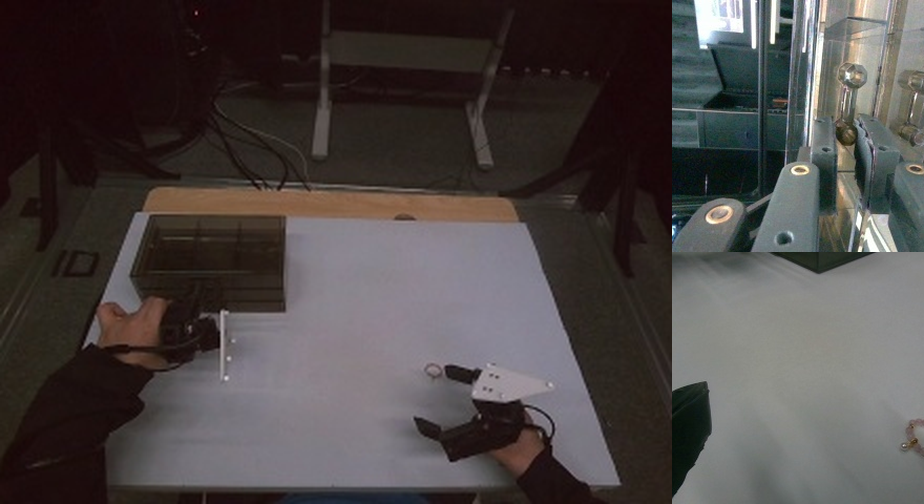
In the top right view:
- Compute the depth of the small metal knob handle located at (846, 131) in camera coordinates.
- The scene depth at the small metal knob handle located at (846, 131) is 99 mm.
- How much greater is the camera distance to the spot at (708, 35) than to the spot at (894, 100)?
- The camera's distance to the spot at (708, 35) is greater than its distance to the spot at (894, 100) by 1544 mm.
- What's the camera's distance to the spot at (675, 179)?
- The distance between the lens and the spot at (675, 179) is 1379 mm.
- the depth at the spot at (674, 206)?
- The spot at (674, 206) sits 1199 mm from the camera.
